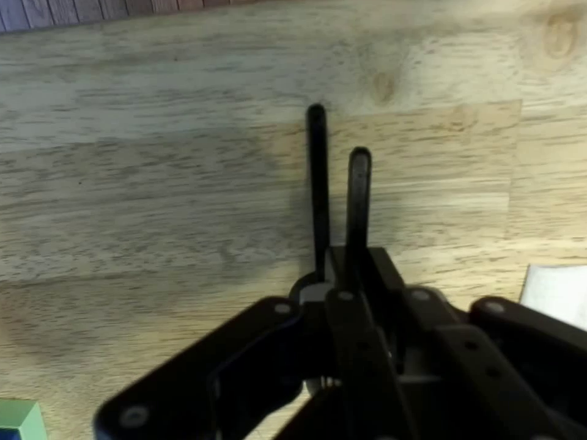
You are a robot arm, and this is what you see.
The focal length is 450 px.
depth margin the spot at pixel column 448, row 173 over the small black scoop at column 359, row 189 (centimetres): 2.9
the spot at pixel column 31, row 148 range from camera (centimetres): 18.9
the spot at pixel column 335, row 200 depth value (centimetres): 20.1
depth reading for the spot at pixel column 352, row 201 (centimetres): 17.0
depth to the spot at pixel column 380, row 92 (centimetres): 18.2
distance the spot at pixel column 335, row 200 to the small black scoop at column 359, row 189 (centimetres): 3.4
